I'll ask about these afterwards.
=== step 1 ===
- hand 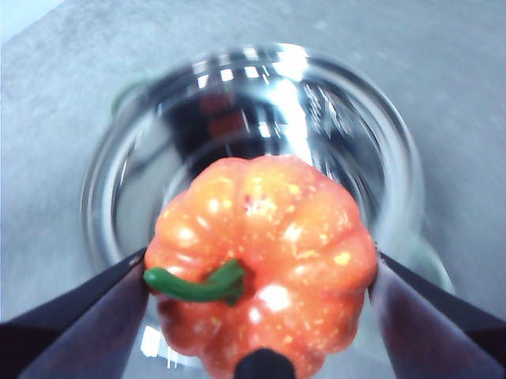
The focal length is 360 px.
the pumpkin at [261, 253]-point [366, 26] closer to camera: pumpkin at [261, 253]
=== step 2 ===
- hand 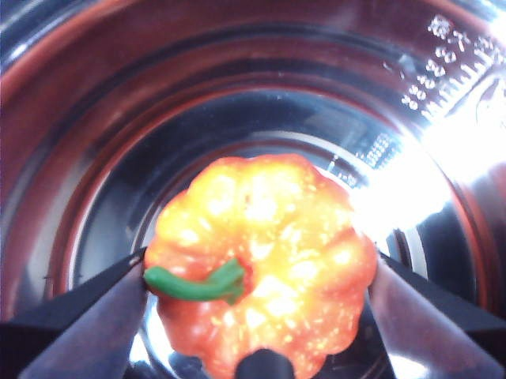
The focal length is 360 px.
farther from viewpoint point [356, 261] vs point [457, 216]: point [457, 216]
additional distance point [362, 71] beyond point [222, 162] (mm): 28
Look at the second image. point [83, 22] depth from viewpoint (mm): 117
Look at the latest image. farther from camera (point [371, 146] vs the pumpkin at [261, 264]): point [371, 146]
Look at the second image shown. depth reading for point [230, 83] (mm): 167
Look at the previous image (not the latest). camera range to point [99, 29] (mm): 591
